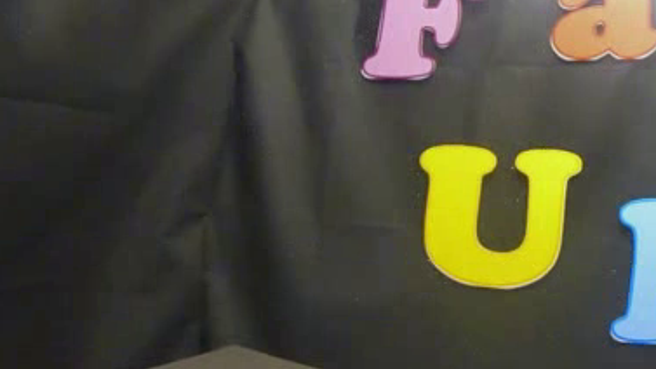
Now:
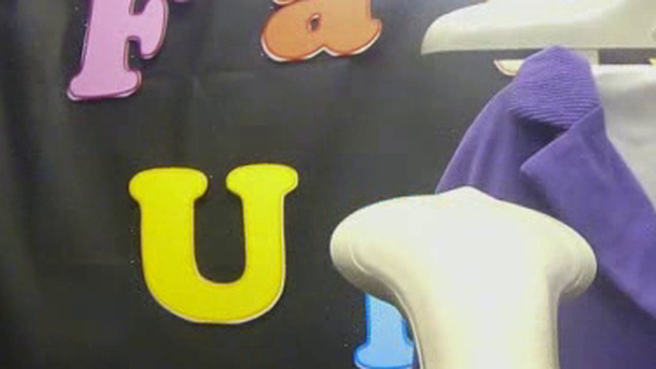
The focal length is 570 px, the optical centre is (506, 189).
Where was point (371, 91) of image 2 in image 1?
[651, 93]
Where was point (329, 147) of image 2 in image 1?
[611, 139]
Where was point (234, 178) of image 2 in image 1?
[522, 159]
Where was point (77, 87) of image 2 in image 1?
[372, 68]
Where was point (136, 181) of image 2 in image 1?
[427, 155]
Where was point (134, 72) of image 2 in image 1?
[429, 59]
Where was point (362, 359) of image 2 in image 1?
[618, 331]
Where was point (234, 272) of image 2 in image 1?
[512, 243]
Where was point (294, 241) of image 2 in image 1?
[573, 219]
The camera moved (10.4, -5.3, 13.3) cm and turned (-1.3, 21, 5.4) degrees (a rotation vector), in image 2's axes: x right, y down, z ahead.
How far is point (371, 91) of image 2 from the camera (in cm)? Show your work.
Match in image 1: (651, 93)
Lens distortion: too large to triangulate
Depth ≈ 101.1 cm
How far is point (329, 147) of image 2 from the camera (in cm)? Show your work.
Match in image 1: (611, 139)
Lens distortion: too large to triangulate
Depth ≈ 98.8 cm
